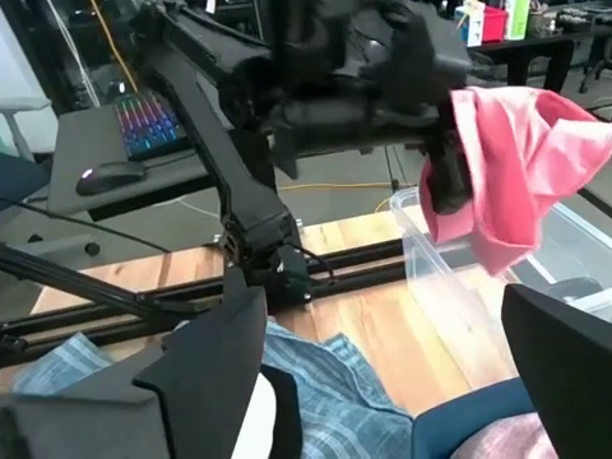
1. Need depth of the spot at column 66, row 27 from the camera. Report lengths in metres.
3.057 m
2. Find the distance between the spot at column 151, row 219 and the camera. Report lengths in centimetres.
251.4 cm
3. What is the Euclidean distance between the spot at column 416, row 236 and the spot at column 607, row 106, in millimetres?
3324 mm
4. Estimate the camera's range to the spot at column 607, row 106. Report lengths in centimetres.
283.9 cm
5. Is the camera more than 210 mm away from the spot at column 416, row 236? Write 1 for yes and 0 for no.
1
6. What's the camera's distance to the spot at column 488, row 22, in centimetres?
187.6 cm
